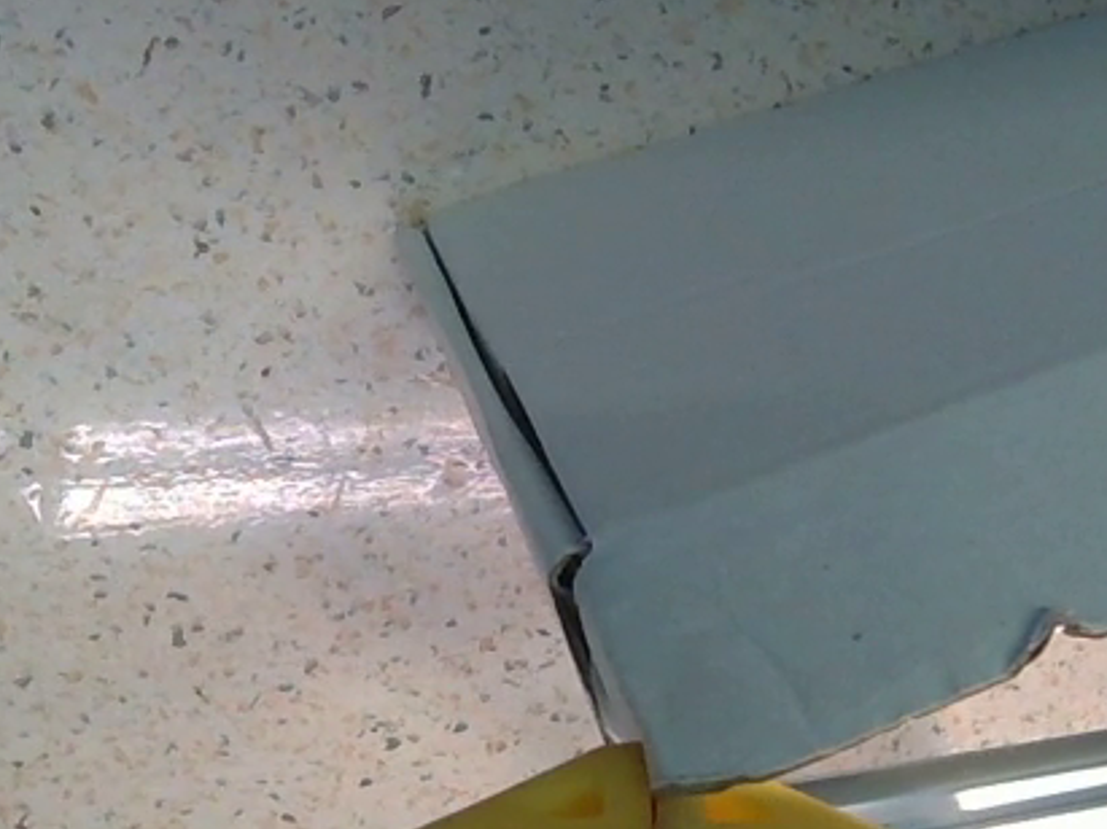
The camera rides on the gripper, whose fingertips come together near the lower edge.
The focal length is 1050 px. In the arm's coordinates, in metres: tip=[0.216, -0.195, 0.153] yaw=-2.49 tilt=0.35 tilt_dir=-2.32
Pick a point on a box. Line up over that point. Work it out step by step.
Box: at (900, 372)
Spot straight below the gripper: (423, 328)
Gap right in the picture ≈ 0.035 m
Gap up in the picture ≈ 0.030 m (measured parallel to the ground, though from here the point appears below the landing spot)
Picture right, in the arm's axes = (cos(yaw), sin(yaw)) = (cos(-2.49), sin(-2.49)) = (-0.795, -0.606)
Picture up, in the arm's axes = (-sin(yaw), cos(yaw)) = (0.606, -0.795)
Move = gap right · picture right + gap up · picture up = 0.035 · (-0.795, -0.606) + 0.030 · (0.606, -0.795) = (-0.010, -0.045) m
New position = tip + move = (0.216, -0.195) + (-0.010, -0.045) = (0.206, -0.240) m
Length of the move = √((-0.010)² + (-0.045)²) = 0.046 m
Lined up before moving (within 0.02 m)? 0.046 ≥ 0.02, so no
